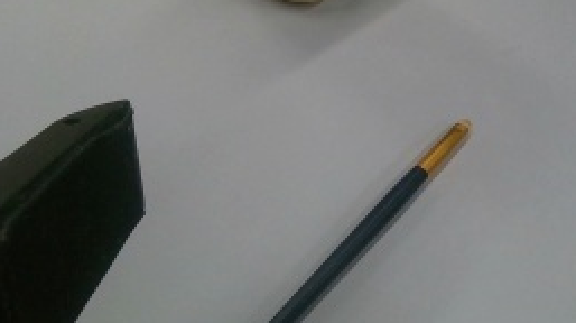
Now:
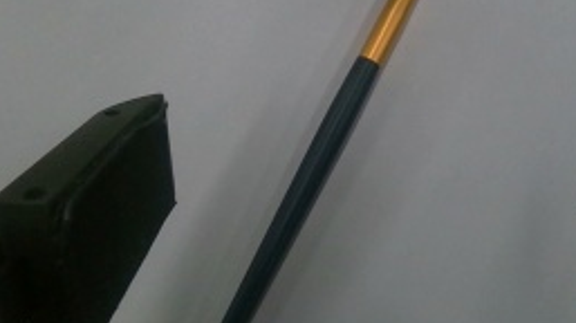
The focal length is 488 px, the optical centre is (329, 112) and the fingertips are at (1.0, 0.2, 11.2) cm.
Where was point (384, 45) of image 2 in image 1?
[433, 163]
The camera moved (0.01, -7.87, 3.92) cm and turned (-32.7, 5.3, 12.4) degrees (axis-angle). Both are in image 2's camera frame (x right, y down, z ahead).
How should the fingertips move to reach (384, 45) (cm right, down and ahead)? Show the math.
Match in image 1: (433, 163)
Lens distortion: small
With the camera's turn undone = (433, 163) rotated by (32.7, -5.3, -12.4) degrees = (372, -153)
Shift in y = -153 - 45 = -198 px
Pixels from centre = -153 - 112 = -265 px
Depth = (focal length * move down - pixels from centre * move ahead) / shift = (488 * (-7.87) - (-265) * 3.92) / (-198) = (-3840.56 - (-1038.8)) / (-198) = -2801.76 / (-198) = 14.2 cm
Right of the camera = (x - centre x) * depth / focal length = (384 - 329) * 14.2 / 488 = 1.6 cm
Down from the camera = (y - centre y) * depth / focal length = (45 - 112) * 14.2 / 488 = -1.9 cm
Offset = (right, down, depth) - fingertips = (1.6, -1.9, 14.2) - (1.0, 0.2, 11.2) = (0.6, -2.1, 3.0) cm
Between the fingers? no
